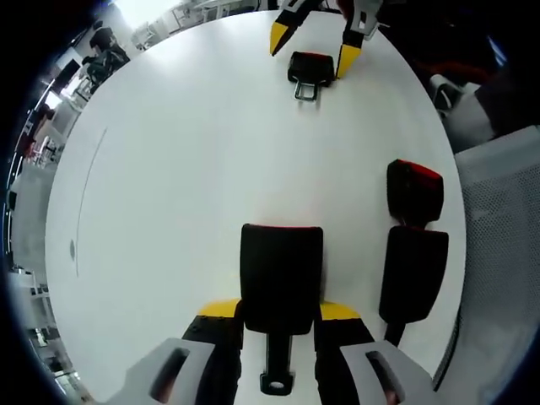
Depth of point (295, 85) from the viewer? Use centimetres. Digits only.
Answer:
16.4
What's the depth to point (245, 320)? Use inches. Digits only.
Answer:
3.8
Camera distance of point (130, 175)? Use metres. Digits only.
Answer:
0.165
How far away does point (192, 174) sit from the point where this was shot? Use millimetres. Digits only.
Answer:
155
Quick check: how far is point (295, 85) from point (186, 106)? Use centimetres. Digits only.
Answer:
13.6
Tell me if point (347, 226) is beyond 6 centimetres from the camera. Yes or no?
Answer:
yes
